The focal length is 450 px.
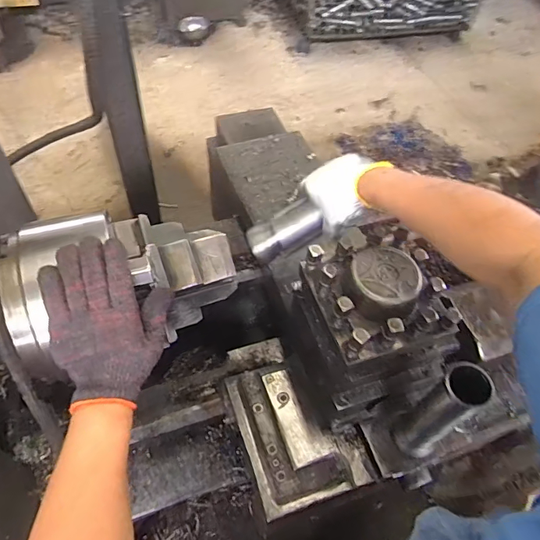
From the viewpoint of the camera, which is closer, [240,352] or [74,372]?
[74,372]

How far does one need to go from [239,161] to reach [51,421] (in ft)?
1.743

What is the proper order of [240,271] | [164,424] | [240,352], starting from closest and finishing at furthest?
[164,424]
[240,352]
[240,271]

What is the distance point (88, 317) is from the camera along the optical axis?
0.472m

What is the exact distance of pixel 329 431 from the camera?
0.624 meters

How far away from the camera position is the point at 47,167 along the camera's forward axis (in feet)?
6.727

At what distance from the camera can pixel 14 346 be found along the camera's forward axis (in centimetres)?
48.8

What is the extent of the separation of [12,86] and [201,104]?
97.2cm

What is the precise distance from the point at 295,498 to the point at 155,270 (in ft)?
1.126

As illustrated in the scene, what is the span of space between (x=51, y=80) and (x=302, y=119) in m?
1.326

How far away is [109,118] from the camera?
3.290ft

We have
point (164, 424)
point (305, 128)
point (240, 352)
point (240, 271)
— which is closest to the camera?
point (164, 424)

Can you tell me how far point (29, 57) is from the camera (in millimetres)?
2429

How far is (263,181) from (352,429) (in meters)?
0.448

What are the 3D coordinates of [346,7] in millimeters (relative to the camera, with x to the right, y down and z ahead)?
(412, -1420, 2437)

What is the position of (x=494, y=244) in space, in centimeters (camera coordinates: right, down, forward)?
(20.3, -2.3, 40.9)

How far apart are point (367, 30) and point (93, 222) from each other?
2521 mm

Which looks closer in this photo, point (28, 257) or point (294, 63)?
point (28, 257)

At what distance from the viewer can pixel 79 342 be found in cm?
46.5

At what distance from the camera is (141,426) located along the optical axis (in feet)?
2.077

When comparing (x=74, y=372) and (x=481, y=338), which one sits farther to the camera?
(x=481, y=338)

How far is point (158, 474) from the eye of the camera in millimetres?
667

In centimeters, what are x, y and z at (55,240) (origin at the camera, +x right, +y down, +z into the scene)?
(-23.8, -3.2, 50.0)
